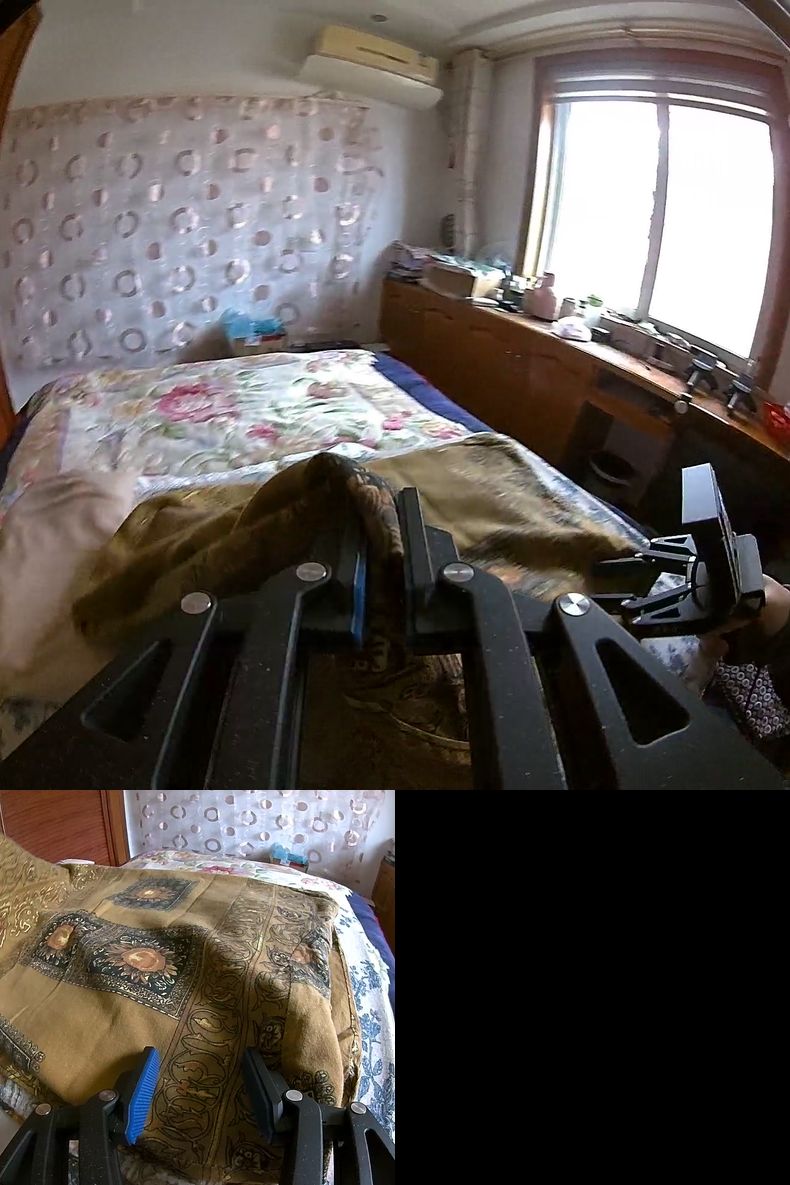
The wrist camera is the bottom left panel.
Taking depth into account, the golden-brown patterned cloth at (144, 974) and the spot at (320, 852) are 202.9 cm apart.
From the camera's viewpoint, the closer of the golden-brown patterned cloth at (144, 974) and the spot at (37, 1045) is the spot at (37, 1045).
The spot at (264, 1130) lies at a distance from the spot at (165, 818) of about 223.4 cm.
